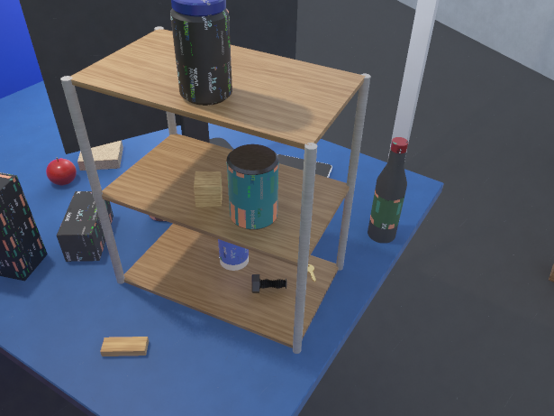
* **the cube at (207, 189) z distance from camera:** 31.0 inches
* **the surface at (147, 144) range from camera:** 51.8 inches
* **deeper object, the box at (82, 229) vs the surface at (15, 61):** The surface at (15, 61)
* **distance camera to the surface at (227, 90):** 25.8 inches
